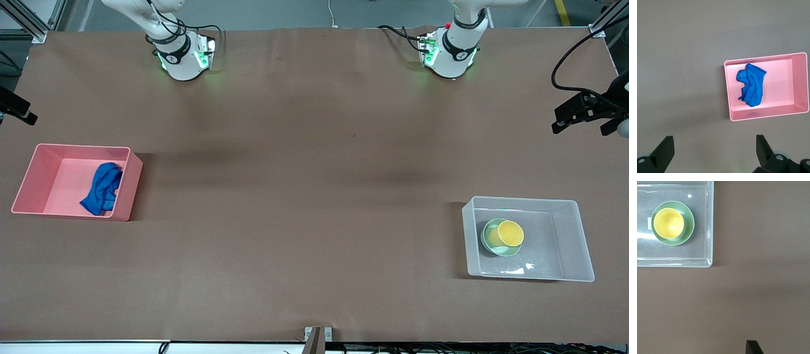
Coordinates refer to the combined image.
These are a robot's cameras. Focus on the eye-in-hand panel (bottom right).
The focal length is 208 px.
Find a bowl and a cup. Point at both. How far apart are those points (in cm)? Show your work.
Bowl: at (688, 233), depth ~ 55.3 cm
Cup: at (668, 223), depth ~ 53.4 cm
Difference across the image ~ 5.4 cm
Depth difference = 55.3 - 53.4 = 1.9 cm
Total distance = sqrt(difference across the image**2 + depth difference**2) = sqrt(5.4**2 + 1.9**2) = 5.7 cm
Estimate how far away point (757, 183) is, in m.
0.586
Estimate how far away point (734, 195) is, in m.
0.592
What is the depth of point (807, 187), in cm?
58.5
